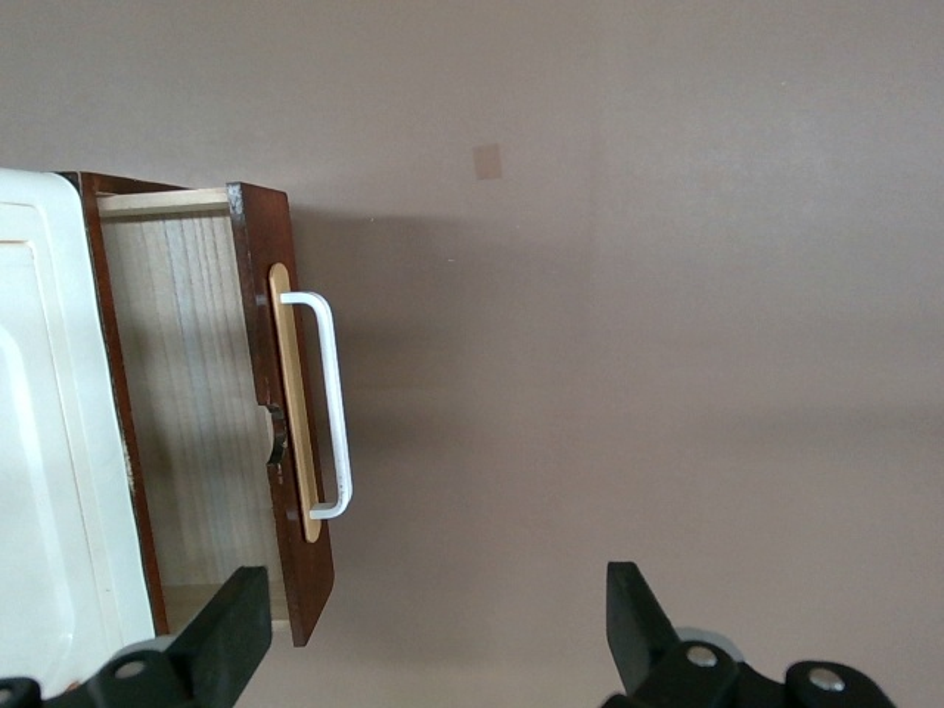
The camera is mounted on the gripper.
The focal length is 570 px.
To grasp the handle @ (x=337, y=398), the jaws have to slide left.
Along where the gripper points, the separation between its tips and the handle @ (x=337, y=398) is 24.5 centimetres.
